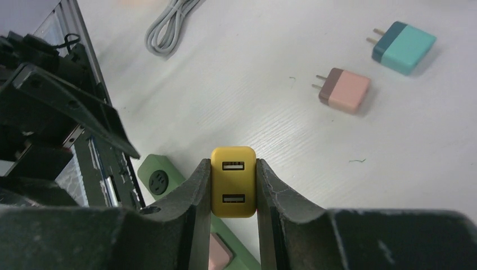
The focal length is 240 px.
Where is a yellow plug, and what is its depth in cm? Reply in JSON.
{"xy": [232, 160], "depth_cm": 13.4}
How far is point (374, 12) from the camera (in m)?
0.30
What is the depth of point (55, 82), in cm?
22.1
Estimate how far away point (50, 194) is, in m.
0.26
